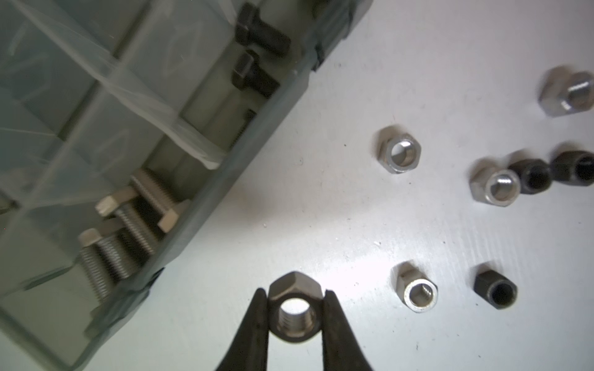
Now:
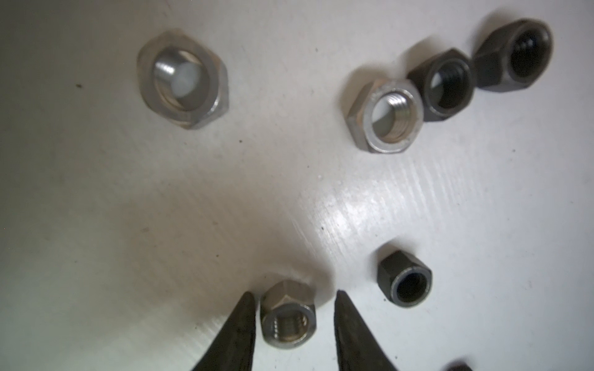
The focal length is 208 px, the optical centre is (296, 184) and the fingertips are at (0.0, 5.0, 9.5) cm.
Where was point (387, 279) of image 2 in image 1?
[485, 284]
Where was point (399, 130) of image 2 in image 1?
[503, 195]
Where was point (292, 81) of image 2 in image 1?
[444, 159]
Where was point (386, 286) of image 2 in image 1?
[483, 289]
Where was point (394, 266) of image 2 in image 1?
[491, 276]
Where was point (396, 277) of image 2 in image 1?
[491, 284]
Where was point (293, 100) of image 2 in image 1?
[441, 168]
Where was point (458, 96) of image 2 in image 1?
[541, 183]
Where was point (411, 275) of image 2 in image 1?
[501, 287]
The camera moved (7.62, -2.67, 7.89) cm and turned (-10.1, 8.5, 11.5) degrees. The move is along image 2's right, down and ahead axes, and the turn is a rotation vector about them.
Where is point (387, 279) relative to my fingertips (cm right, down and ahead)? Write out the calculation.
Match in image 1: (485, 284)
Lens distortion: small
Corrected for the turn = (485, 284) rotated by (10.1, -8.5, -11.5) degrees = (438, 204)
Shift in y = 204 - 279 = -75 px
Pixels from centre = 204 - 184 = 20 px
Depth = (focal length · move down - pixels from centre · move ahead) / shift = (208 · (-2.67) - 20 · 7.89) / (-75) = (-555.36 - 157.8) / (-75) = -713.16 / (-75) = 9.5 cm
Right of the camera ≈ 4.1 cm
Down from the camera ≈ 4.1 cm
Offset = (right, down, depth) - fingertips = (4.1, 4.1, 9.5) - (0.0, 5.0, 9.5) = (4.1, -0.9, 0.0) cm
Between the fingers? maybe
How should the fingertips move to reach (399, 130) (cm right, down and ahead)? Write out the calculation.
Match in image 1: (503, 195)
Lens distortion: small
Corrected for the turn = (503, 195) rotated by (10.1, -8.5, -11.5) degrees = (448, 125)
Shift in x = 448 - 399 = 49 px
Pixels from centre = 448 - 296 = 152 px
Depth = (focal length · move right - pixels from centre · move ahead) / shift = (208 · 7.62 - 152 · 7.89) / 49 = (1584.96 - 1199.28) / 49 = 385.68 / 49 = 7.9 cm
Right of the camera = (x - centre x) · depth / focal length = (399 - 296) · 7.9 / 208 = 3.9 cm
Down from the camera = (y - centre y) · depth / focal length = (130 - 184) · 7.9 / 208 = -2.1 cm
Offset = (right, down, depth) - fingertips = (3.9, -2.1, 7.9) - (0.0, 5.0, 9.5) = (3.9, -7.1, -1.6) cm
Between the fingers? no
